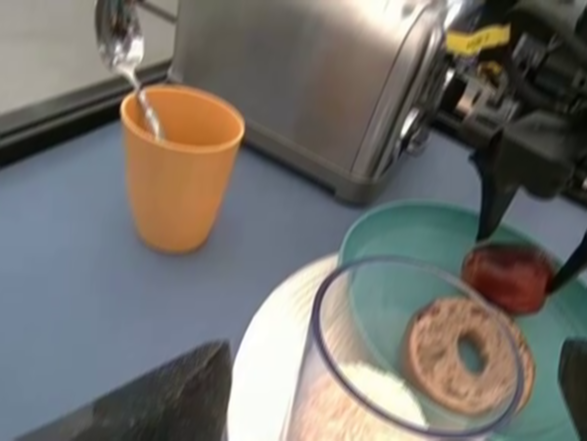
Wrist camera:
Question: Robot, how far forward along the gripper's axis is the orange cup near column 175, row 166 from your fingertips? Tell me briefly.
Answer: 23.1 centimetres ahead.

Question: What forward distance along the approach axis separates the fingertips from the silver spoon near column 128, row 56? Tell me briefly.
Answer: Approximately 25.3 centimetres.

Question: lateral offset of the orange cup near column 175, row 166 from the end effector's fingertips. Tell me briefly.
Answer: Maybe 12.2 centimetres to the left.

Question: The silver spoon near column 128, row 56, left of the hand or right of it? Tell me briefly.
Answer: Left!

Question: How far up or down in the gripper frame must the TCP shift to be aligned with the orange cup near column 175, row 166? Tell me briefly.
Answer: Looks like 1.5 centimetres up.

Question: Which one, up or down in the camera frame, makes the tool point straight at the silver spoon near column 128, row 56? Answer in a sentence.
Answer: Go up to aim at the silver spoon near column 128, row 56.

